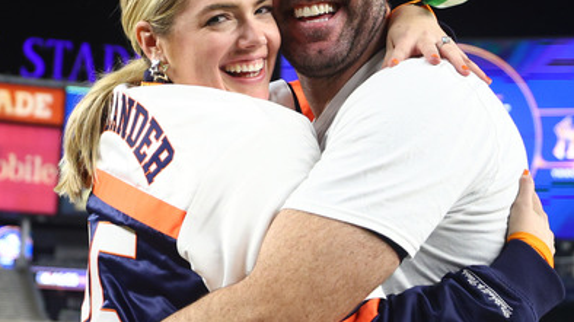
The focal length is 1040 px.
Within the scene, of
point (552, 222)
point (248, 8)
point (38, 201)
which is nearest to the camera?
point (248, 8)

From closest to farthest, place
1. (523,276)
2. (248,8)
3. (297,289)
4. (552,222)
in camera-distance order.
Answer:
1. (297,289)
2. (523,276)
3. (248,8)
4. (552,222)

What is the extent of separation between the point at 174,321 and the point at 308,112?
1129 mm

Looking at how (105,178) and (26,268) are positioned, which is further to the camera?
(26,268)

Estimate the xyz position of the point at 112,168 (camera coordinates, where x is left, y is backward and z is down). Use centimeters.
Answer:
(33, -198, 1)

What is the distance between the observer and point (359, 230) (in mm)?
1692

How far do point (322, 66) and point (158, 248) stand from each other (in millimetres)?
962

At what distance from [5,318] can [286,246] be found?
40287mm

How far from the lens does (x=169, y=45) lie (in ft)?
7.56

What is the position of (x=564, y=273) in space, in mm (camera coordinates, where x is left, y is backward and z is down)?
(-11904, -44231, 4811)

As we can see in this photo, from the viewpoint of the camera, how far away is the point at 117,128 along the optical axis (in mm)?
2057

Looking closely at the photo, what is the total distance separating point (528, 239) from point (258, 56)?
76 centimetres

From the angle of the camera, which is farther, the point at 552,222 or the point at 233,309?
the point at 552,222

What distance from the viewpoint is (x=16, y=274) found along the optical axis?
43.5 m

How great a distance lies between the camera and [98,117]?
2267 millimetres

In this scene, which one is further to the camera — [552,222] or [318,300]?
[552,222]

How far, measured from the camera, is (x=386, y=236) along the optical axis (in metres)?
1.71

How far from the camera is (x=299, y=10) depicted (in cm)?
259

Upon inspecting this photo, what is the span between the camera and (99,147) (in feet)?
6.88

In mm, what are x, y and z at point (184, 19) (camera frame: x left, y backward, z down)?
(225, -2274, -309)

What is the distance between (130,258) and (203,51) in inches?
24.5

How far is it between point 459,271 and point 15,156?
39.2 meters

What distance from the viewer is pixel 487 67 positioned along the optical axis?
106 ft
